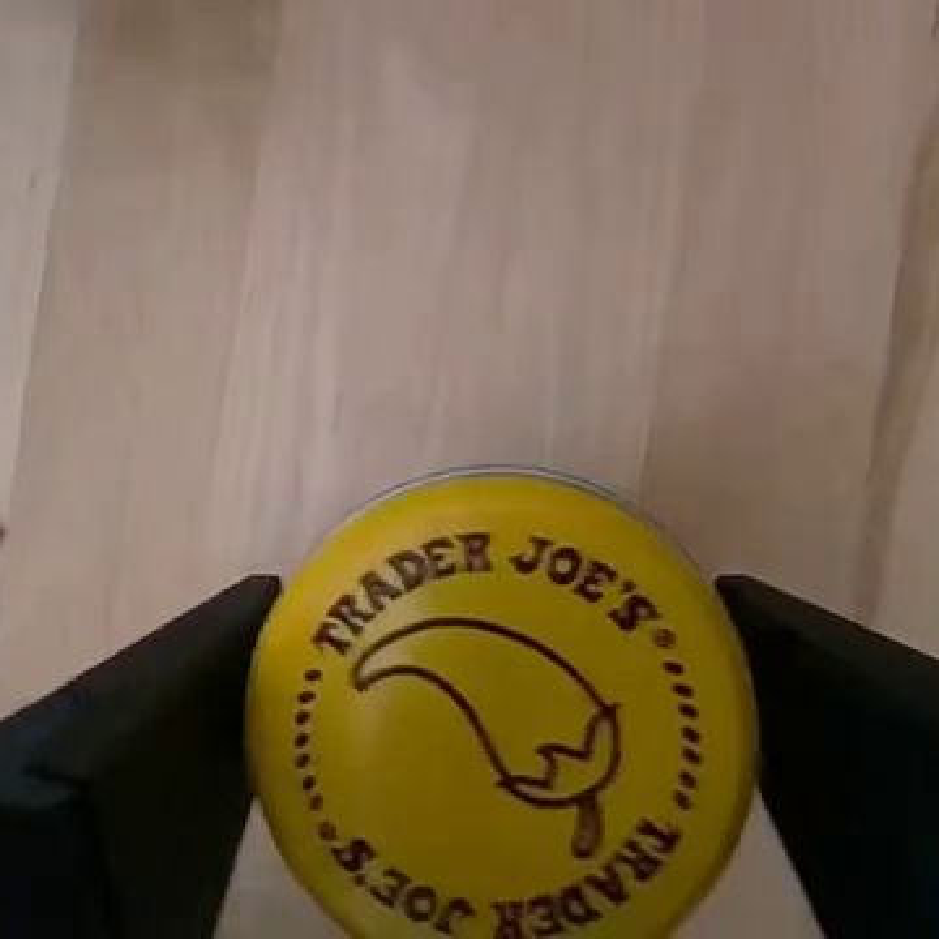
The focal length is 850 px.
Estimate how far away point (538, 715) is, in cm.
7.5
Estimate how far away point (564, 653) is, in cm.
7.5
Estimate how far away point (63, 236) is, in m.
0.191
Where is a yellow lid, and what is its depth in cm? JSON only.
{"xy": [502, 715], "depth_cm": 7.5}
